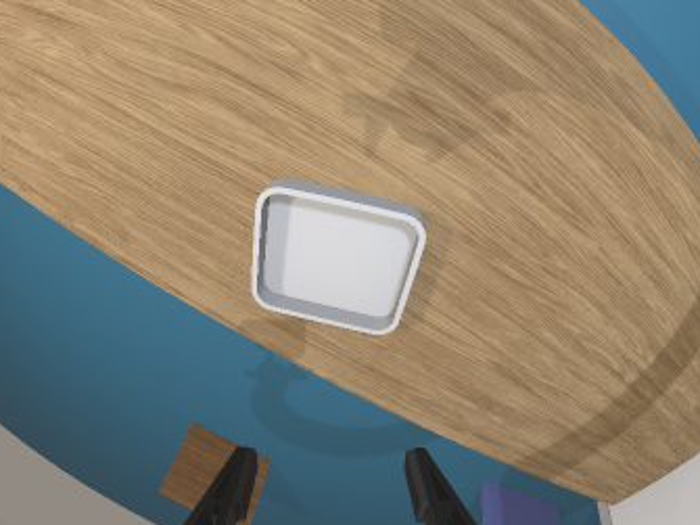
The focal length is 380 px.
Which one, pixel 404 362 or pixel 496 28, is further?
pixel 404 362

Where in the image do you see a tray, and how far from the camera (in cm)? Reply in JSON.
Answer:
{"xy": [335, 254], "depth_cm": 42.0}

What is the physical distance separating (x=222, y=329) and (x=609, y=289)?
1310 mm

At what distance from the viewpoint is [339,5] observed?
293 millimetres

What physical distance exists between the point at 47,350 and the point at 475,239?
7.891ft

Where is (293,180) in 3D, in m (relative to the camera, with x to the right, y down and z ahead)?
(-0.056, -0.083, 0.381)

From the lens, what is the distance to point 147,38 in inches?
12.57

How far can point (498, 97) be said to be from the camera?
0.316 m

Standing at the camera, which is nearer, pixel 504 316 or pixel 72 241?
pixel 504 316

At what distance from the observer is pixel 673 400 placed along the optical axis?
1.530ft

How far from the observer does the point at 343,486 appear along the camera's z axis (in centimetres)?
191.5

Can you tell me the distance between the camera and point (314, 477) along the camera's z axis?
6.254 feet

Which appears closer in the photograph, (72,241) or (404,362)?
(404,362)

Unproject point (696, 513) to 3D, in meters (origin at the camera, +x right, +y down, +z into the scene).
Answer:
(0.754, 0.505, 0.450)

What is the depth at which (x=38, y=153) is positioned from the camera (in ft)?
1.307

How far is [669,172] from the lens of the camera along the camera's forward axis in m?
0.311

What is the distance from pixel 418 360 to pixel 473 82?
1.117 feet

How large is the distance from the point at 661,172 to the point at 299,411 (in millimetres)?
1585
